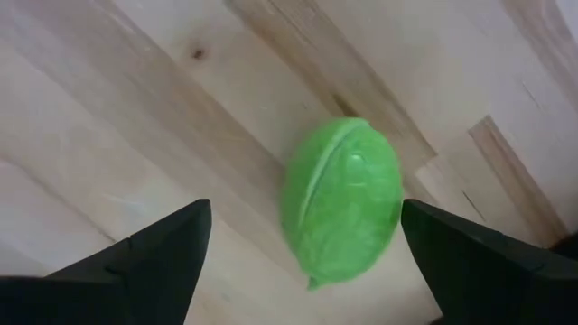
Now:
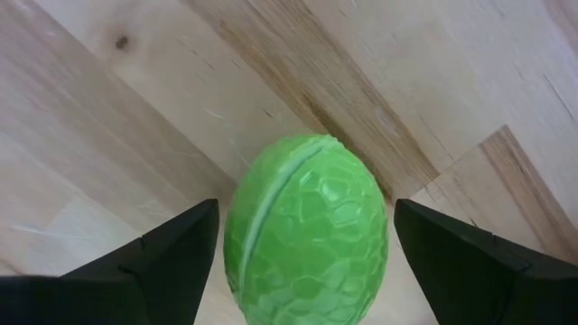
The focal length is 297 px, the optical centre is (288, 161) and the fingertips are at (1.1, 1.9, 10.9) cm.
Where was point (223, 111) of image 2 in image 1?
[271, 104]
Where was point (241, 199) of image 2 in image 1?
[295, 168]
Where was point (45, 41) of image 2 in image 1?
[142, 54]
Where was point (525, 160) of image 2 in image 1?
[504, 143]
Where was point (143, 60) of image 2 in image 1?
[212, 66]
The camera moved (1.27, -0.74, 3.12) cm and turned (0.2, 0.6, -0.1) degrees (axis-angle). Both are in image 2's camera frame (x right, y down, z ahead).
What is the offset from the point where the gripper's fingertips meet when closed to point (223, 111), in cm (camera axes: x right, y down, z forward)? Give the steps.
Match in image 1: (271, 104)
Lens distortion: small
Without the rotation = (271, 104) rotated by (-0.2, -0.6, 0.1) degrees = (268, 105)
Parallax in x = 268 − 223 = 45 px
Pixels from centre = 268 − 288 = -20 px
Depth = (focal length × move right − pixels from centre × move ahead) ÷ parallax = (297 × 1.27 − (-20) × 3.12) ÷ 45 = (377.19 − (-62.4)) ÷ 45 = 439.59 ÷ 45 = 9.8 cm
Right of the camera = (x − centre x) × depth ÷ focal length = (223 − 288) × 9.8 ÷ 297 = -2.1 cm
Down from the camera = (y − centre y) × depth ÷ focal length = (111 − 161) × 9.8 ÷ 297 = -1.6 cm
From the fingertips = (right, down, depth) − fingertips = (-2.1, -1.6, 9.8) − (1.1, 1.9, 10.9) = (-3.2, -3.5, -1.1) cm
Between the fingers? no
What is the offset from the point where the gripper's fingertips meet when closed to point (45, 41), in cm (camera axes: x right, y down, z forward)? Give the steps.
Match in image 1: (142, 54)
Lens distortion: small
Without the rotation = (142, 54) rotated by (-0.2, -0.6, 0.1) degrees = (138, 54)
Parallax in x = 138 − 45 = 93 px
Pixels from centre = 138 − 288 = -150 px
Depth = (focal length × move right − pixels from centre × move ahead) ÷ parallax = (297 × 1.27 − (-150) × 3.12) ÷ 93 = (377.19 − (-468)) ÷ 93 = 845.19 ÷ 93 = 9.1 cm
Right of the camera = (x − centre x) × depth ÷ focal length = (45 − 288) × 9.1 ÷ 297 = -7.4 cm
Down from the camera = (y − centre y) × depth ÷ focal length = (41 − 161) × 9.1 ÷ 297 = -3.7 cm
From the fingertips = (right, down, depth) − fingertips = (-7.4, -3.7, 9.1) − (1.1, 1.9, 10.9) = (-8.5, -5.6, -1.8) cm
Between the fingers? no
